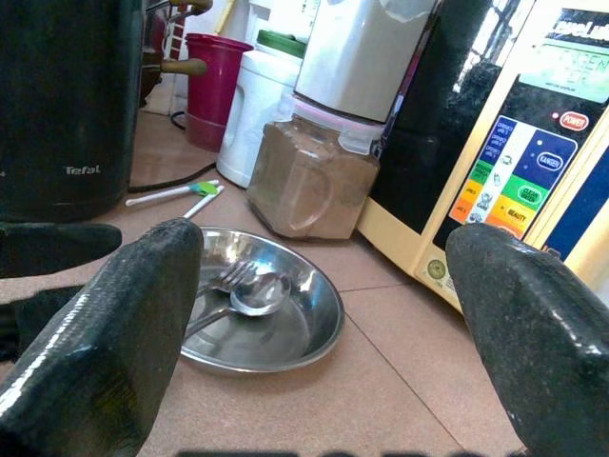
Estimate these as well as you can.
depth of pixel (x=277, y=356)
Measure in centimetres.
Roughly 26.2 cm from the viewpoint.

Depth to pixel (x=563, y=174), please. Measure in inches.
Around 11.4 in.

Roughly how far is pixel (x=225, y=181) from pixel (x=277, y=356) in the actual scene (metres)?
About 0.320 m, straight-line.

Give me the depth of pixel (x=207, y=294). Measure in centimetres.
29.4 cm from the camera.

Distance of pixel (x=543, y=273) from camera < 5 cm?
Nope.

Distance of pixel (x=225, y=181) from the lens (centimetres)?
I'd say 53.1 cm.

